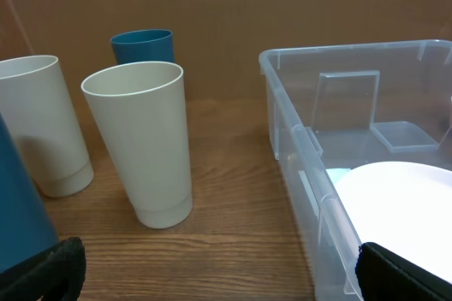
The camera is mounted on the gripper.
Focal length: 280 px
Are my finger tips less than 30 inches off from the container at (358, 97)? Write 1 for yes and 0 for no. Answer: 1
How far apart are the jaw tips and the blue cup at (1, 227)? Answer: 8.5 inches
